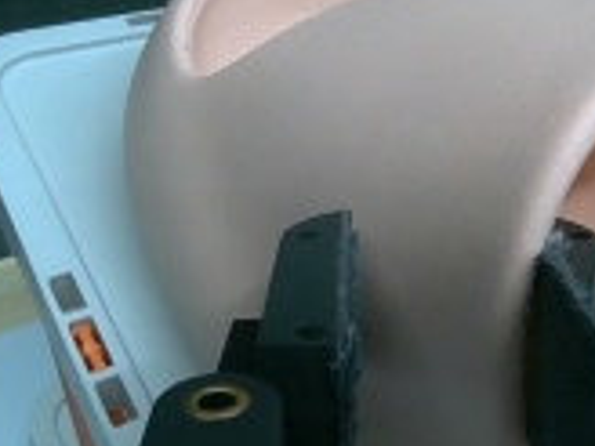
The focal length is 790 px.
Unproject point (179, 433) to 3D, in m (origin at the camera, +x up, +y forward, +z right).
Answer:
(-0.017, 0.066, -0.009)

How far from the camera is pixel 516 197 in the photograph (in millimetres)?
86

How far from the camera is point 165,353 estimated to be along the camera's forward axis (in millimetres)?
146

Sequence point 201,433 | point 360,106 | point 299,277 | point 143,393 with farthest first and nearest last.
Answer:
point 143,393 > point 360,106 > point 299,277 > point 201,433

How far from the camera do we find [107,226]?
16.7 centimetres

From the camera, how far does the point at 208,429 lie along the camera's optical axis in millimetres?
66

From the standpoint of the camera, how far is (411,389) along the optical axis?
3.75 inches

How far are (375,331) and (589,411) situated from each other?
3.2 cm

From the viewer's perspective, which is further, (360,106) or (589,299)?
(360,106)

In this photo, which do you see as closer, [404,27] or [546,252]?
[546,252]

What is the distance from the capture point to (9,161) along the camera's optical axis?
178mm

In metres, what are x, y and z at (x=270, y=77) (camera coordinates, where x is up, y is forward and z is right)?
(0.024, 0.133, -0.004)

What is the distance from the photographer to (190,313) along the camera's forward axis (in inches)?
5.53

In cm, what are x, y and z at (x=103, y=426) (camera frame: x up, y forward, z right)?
(-3.4, 13.6, -3.2)

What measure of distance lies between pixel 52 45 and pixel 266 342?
15.9cm

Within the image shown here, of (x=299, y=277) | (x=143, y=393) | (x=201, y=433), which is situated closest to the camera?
(x=201, y=433)

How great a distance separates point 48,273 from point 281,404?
9.8cm

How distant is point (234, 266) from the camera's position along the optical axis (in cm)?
12.5

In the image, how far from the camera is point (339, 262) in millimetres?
89

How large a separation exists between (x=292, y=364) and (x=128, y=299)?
8.6cm

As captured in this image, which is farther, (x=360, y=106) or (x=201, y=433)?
(x=360, y=106)

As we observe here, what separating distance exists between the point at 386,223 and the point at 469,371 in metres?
0.02

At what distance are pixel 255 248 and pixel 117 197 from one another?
6.3cm
